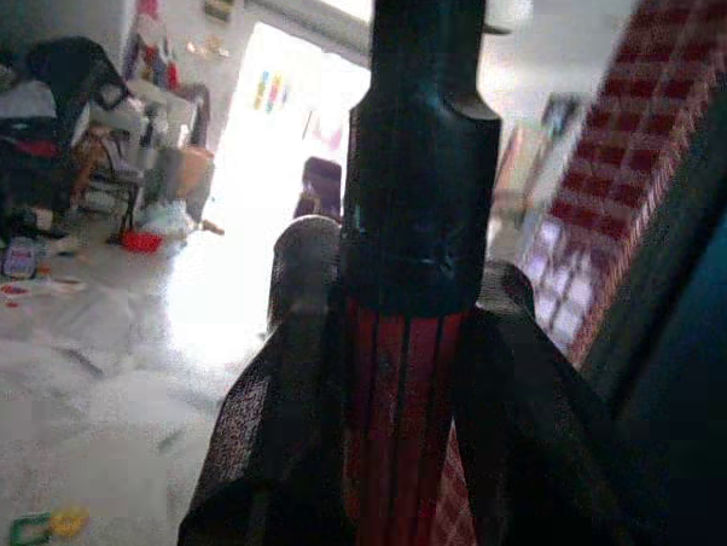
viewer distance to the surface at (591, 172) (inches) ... 30.6
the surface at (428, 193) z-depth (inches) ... 2.6
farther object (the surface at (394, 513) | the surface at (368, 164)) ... surface at (394, 513)
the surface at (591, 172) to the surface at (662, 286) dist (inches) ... 8.2
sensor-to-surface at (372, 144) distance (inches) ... 2.7
